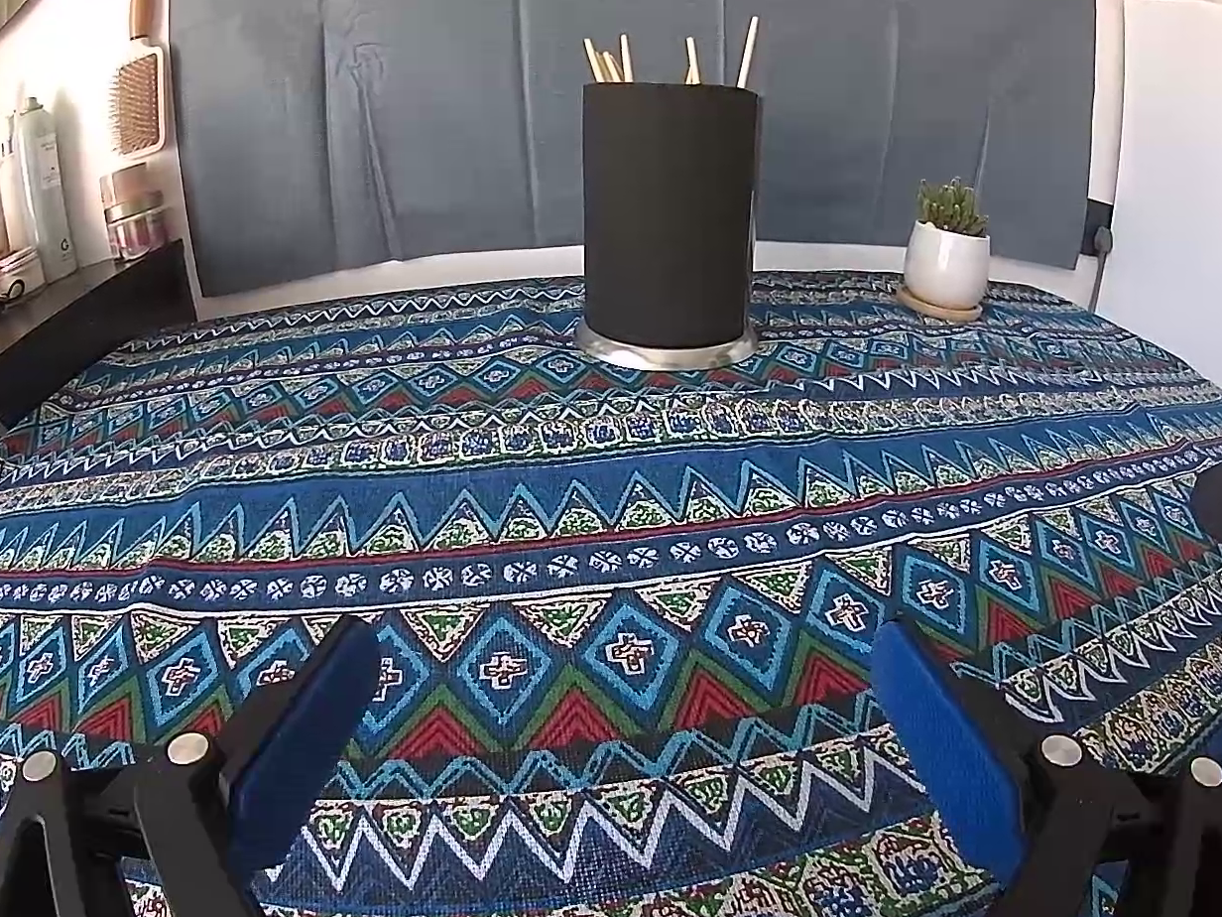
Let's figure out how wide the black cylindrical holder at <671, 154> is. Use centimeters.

9.6

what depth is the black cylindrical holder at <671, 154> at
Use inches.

11.6

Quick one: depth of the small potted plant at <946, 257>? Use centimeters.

44.2

